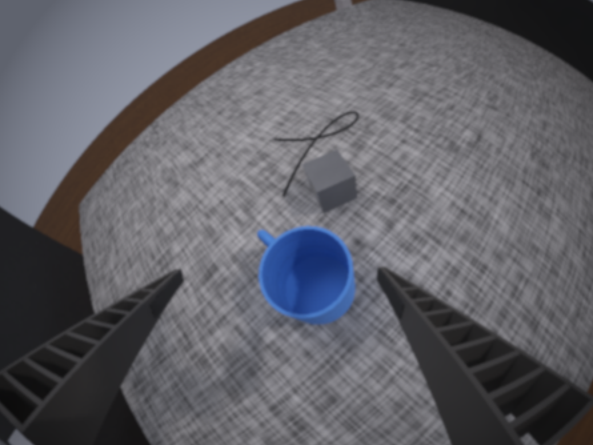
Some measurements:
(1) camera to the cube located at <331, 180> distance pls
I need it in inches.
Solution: approx. 10.6in
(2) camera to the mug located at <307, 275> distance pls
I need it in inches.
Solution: approx. 10.6in
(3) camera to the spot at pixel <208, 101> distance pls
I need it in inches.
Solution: approx. 21.2in
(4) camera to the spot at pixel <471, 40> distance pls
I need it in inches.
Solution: approx. 17.8in
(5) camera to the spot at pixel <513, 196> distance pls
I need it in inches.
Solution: approx. 9.6in
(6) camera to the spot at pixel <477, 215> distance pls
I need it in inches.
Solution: approx. 9.8in
